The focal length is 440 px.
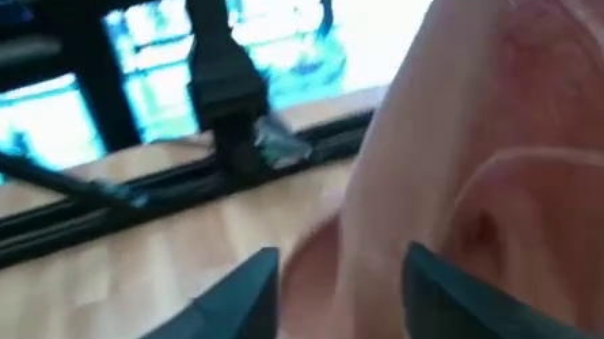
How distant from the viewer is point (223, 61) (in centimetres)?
45.3

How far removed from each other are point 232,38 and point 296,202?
0.20m

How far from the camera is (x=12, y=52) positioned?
0.73m

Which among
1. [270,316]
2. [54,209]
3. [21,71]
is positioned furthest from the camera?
[21,71]

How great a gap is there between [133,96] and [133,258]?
482 mm

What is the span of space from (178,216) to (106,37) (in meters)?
0.43

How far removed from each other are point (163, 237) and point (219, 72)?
7.56 inches

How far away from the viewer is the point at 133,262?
0.46 metres

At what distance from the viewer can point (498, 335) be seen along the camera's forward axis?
0.06m

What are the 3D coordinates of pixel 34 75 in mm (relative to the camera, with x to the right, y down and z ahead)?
(-452, -159, 747)

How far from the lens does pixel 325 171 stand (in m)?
0.57

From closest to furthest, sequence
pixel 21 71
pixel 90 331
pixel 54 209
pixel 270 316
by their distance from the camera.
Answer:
pixel 270 316 → pixel 90 331 → pixel 54 209 → pixel 21 71

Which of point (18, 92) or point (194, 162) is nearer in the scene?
point (194, 162)

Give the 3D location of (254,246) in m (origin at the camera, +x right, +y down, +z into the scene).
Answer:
(-0.050, 0.082, 0.463)

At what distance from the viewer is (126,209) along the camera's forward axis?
49.7 cm

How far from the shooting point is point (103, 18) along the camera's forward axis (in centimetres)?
76.4

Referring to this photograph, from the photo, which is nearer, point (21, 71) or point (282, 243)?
point (282, 243)

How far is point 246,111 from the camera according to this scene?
48.9cm

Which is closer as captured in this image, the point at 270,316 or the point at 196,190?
the point at 270,316

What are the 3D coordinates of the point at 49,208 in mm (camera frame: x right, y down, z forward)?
(-304, 47, 524)

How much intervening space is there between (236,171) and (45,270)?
0.23 metres

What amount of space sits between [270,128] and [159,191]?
161 millimetres

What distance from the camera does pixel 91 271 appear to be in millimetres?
452
